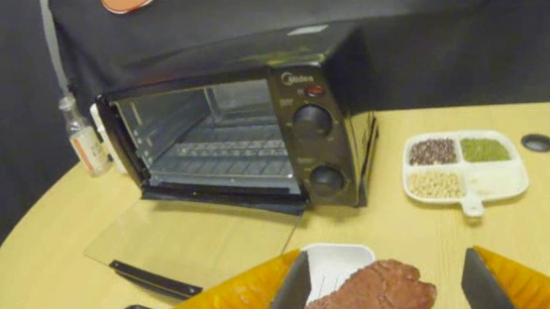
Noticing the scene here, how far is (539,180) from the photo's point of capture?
11.41 inches

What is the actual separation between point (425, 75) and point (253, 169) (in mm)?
427

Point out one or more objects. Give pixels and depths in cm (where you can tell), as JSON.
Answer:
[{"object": "food", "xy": [371, 300], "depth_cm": 16.8}, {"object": "small bottle", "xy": [84, 141]}, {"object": "small dark disc", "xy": [538, 143], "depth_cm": 33.9}]

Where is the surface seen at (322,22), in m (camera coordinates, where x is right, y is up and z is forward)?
(0.081, 0.306, 0.593)

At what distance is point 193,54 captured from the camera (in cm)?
48.3

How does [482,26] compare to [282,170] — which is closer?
[282,170]

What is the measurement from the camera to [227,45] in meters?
0.48

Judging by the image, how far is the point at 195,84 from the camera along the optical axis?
32.8 centimetres

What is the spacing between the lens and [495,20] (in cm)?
45.7

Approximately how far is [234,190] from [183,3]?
55.1cm

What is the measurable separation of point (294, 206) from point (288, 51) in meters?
0.20

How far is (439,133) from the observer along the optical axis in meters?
0.42

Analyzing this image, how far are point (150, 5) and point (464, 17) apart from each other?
0.74 metres

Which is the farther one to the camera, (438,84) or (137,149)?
(438,84)

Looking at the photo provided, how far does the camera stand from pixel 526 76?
0.49 metres

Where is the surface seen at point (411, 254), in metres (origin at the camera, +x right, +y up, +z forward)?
(0.127, -0.117, 0.282)

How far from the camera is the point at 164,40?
2.397ft

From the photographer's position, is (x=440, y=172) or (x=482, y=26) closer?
(x=440, y=172)
